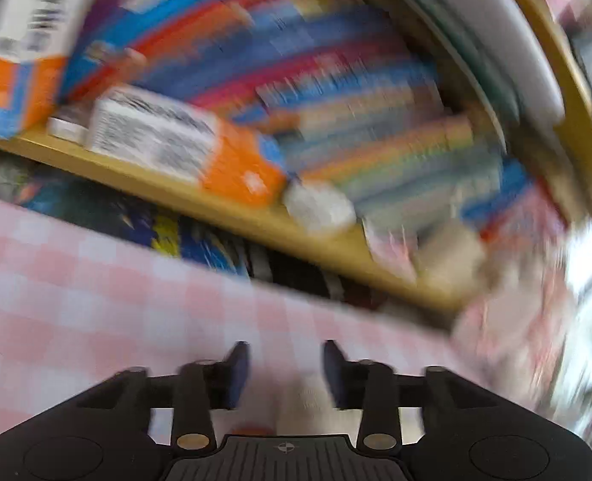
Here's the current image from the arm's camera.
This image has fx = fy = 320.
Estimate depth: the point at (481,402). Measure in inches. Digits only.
2.6

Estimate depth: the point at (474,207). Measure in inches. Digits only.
13.8

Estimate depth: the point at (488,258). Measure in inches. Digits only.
15.2

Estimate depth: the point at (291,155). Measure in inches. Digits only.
11.1

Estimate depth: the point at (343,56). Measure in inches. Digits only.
8.8

